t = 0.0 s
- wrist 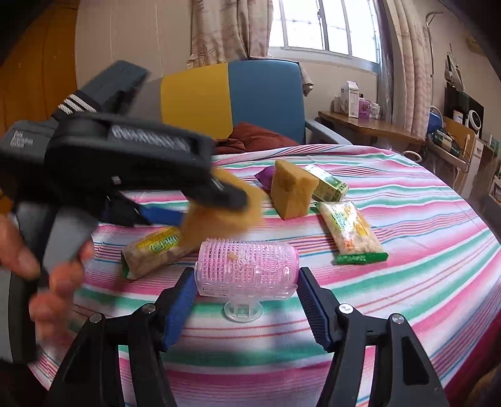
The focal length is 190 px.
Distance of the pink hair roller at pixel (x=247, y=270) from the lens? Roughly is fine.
approximately 4 in
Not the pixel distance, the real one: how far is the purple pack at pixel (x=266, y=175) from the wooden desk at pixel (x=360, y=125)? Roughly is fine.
approximately 29 in
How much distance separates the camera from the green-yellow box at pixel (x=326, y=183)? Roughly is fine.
approximately 10 in
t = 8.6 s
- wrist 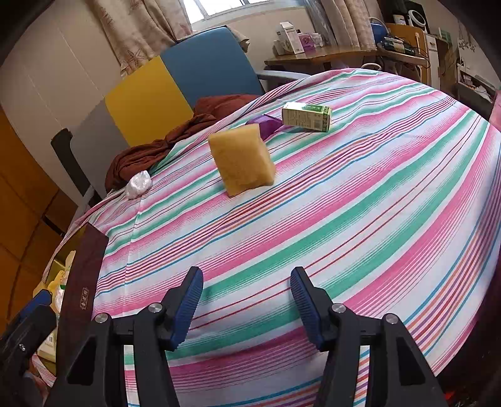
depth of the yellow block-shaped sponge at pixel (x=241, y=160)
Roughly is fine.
approximately 8 in
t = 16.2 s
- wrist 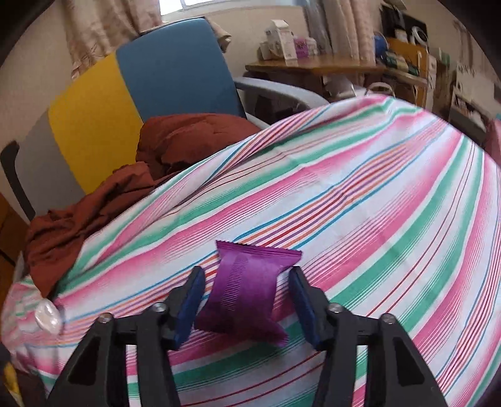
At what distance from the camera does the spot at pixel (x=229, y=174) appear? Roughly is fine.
approximately 8 in
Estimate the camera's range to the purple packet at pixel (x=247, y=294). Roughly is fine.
approximately 4 in
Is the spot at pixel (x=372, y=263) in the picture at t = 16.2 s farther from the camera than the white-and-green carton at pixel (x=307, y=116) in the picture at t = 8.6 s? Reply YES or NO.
NO
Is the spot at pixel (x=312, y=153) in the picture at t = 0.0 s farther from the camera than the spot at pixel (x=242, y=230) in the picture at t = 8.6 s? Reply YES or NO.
YES
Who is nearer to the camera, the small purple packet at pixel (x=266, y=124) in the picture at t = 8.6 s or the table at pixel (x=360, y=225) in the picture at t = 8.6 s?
the table
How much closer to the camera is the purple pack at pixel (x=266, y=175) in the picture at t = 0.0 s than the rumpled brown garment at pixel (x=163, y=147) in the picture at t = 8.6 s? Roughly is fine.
5 in
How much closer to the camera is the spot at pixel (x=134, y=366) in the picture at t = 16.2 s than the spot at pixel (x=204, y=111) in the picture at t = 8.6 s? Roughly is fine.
19 in
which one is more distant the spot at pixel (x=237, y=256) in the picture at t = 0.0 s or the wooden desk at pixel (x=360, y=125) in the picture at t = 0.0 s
the wooden desk at pixel (x=360, y=125) in the picture at t = 0.0 s
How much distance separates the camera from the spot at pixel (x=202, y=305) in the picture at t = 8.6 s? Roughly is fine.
approximately 6 in
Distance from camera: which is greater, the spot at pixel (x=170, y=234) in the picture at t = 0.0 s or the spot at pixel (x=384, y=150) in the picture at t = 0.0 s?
the spot at pixel (x=384, y=150) in the picture at t = 0.0 s
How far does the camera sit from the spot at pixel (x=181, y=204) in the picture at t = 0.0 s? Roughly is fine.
approximately 11 in
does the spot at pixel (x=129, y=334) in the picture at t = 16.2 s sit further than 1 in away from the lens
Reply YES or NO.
YES
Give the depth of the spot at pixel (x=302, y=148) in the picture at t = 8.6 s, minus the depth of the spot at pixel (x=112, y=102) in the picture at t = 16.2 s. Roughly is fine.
-9 in
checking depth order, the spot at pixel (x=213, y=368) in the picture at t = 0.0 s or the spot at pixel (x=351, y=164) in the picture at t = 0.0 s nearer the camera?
the spot at pixel (x=213, y=368) in the picture at t = 0.0 s
